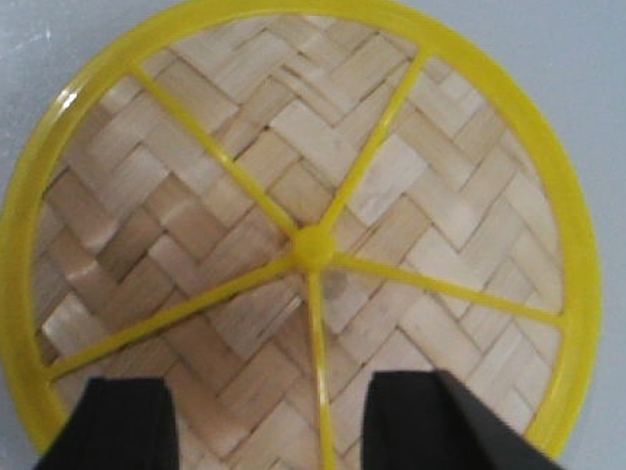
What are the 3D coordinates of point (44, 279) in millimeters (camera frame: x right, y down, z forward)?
(-93, 15, 242)

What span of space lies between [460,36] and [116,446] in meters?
0.235

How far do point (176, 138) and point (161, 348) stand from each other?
0.073 metres

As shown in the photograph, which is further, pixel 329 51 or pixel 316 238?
pixel 329 51

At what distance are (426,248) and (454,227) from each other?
0.014m

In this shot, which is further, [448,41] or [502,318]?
[448,41]

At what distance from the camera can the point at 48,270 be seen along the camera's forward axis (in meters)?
0.242

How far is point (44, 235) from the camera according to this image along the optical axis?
0.803 feet

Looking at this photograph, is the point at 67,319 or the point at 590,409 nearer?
the point at 67,319

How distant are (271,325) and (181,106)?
85 millimetres

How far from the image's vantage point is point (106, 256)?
0.786 feet

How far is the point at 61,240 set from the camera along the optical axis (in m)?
0.243

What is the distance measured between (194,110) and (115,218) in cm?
4.8

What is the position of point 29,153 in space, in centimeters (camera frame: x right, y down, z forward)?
(-10.3, -3.0, 25.3)

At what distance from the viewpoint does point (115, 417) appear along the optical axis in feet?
0.324

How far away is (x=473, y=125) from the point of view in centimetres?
27.2

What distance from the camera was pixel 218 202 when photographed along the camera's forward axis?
24.1cm

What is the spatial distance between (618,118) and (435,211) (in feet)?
0.356

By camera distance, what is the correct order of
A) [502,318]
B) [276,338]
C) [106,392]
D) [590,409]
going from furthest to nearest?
1. [590,409]
2. [502,318]
3. [276,338]
4. [106,392]

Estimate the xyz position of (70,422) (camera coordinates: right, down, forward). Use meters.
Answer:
(-0.034, 0.026, 0.097)

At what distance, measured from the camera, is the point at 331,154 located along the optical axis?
9.85 inches

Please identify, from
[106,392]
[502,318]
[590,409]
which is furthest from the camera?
[590,409]

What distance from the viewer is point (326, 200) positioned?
24.3 centimetres
